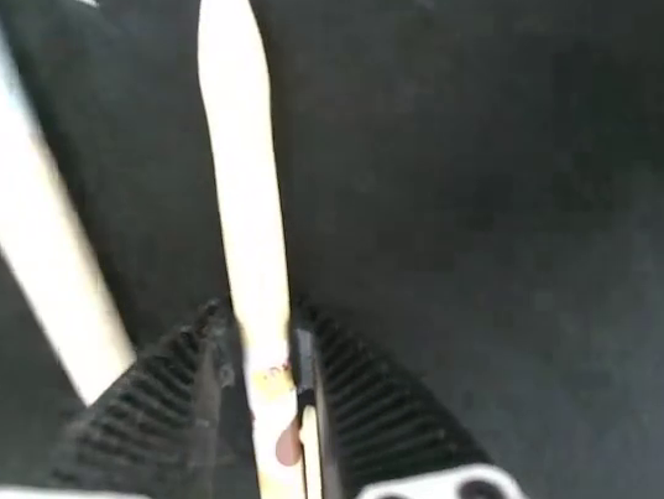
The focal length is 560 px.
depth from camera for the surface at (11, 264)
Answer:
About 4.6 inches
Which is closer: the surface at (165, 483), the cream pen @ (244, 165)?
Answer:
The surface at (165, 483)
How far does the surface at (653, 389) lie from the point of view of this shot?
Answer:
About 5.7 inches
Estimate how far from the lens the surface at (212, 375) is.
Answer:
About 4.3 inches
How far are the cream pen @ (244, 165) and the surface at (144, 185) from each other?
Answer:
About 1.0 inches
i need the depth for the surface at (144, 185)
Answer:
About 4.6 inches
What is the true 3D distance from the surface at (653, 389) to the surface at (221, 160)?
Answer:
About 4.7 inches
